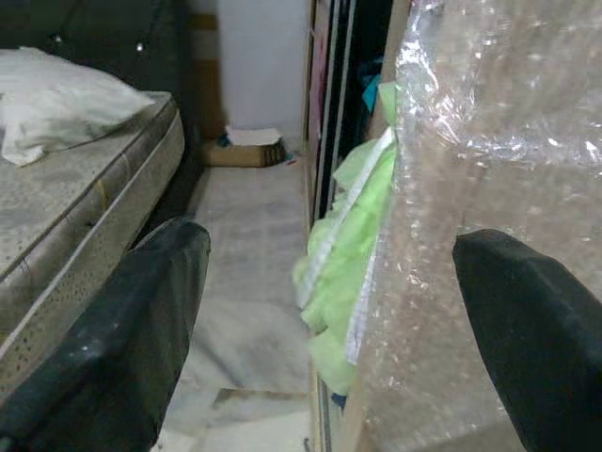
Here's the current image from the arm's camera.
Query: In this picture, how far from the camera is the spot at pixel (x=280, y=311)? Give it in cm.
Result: Close to 105.2 cm.
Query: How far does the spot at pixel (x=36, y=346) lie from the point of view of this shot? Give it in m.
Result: The spot at pixel (x=36, y=346) sits about 0.612 m away.
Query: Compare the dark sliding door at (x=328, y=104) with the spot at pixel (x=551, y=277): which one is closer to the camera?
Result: the spot at pixel (x=551, y=277)
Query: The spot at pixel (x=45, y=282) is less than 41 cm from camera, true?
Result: No
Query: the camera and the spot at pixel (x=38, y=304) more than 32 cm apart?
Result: Yes
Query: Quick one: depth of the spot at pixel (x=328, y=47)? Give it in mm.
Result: 934 mm or so.
